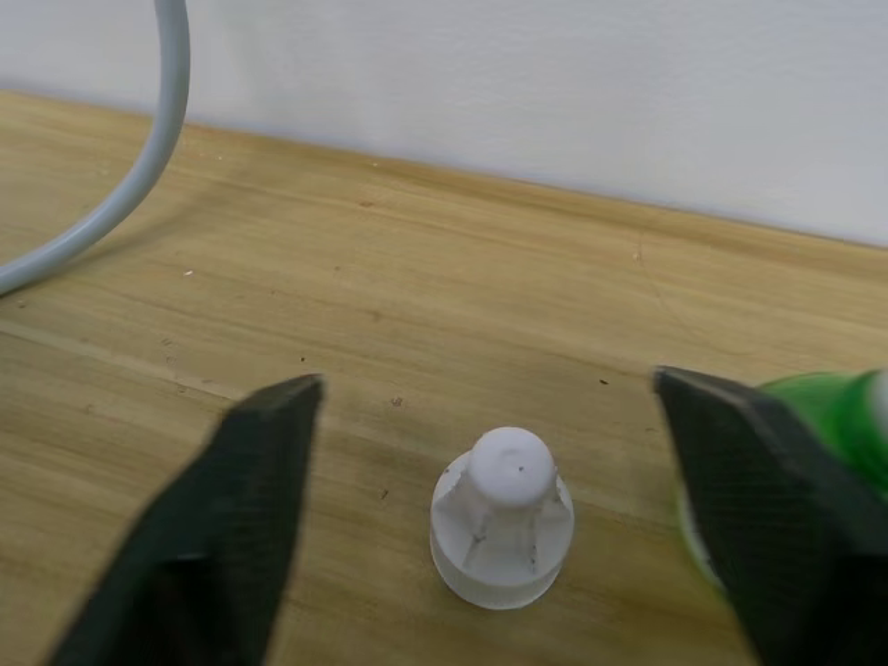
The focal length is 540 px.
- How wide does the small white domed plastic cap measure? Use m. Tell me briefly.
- Somewhere near 0.026m.
